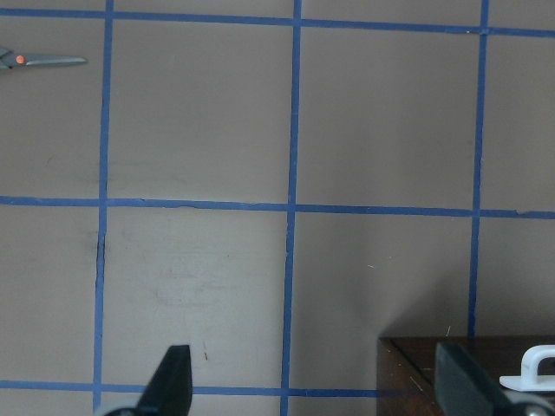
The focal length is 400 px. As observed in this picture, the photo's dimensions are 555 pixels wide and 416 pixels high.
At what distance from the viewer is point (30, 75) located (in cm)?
51.2

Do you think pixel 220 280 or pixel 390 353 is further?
pixel 220 280

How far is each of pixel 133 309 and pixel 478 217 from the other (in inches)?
18.18

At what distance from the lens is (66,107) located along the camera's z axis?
513 mm

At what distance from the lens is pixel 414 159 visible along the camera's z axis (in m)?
0.522

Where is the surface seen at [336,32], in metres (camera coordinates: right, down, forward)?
(0.071, -0.227, 0.520)

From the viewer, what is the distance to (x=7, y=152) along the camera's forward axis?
0.512 meters

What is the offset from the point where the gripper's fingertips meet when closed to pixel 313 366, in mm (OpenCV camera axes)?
(30, 147, 358)

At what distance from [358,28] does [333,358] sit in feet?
1.411

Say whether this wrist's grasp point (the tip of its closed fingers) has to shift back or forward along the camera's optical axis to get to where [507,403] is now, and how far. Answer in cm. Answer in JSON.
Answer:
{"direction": "back", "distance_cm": 5.1}

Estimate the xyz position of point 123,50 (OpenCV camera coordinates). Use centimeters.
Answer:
(-20.3, -20.2, 51.5)

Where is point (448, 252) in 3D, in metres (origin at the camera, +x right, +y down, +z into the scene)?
(0.218, 0.059, 0.522)

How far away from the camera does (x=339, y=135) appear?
0.520 meters

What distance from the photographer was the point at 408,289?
0.521 meters

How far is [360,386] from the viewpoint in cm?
52.0

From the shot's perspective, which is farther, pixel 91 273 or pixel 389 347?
pixel 91 273

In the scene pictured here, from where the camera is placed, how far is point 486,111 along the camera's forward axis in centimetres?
52.4

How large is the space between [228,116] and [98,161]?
0.579 ft

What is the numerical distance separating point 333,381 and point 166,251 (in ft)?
0.899

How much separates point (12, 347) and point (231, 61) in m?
0.465

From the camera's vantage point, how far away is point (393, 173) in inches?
20.52

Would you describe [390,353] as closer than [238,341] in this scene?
Yes

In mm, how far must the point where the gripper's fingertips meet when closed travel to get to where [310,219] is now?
362

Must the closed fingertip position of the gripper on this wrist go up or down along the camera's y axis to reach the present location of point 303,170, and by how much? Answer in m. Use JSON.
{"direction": "up", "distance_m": 0.106}

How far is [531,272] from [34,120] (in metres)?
0.673
